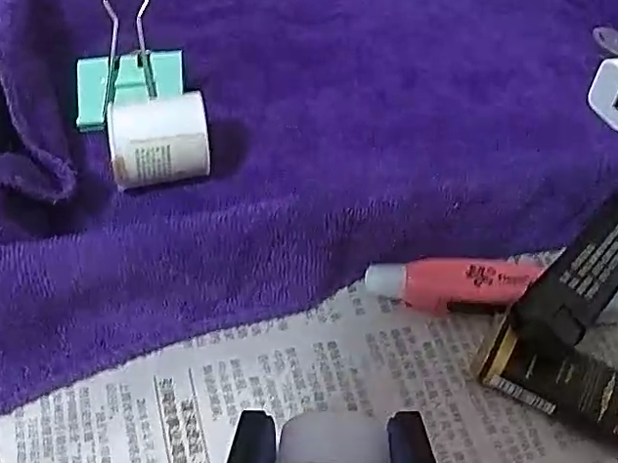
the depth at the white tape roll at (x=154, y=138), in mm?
179 millimeters.
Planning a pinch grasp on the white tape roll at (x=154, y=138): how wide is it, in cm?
3.2 centimeters.
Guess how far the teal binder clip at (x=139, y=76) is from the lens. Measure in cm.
21.0 centimeters.
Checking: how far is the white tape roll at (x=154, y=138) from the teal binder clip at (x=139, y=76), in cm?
4.8 centimeters.
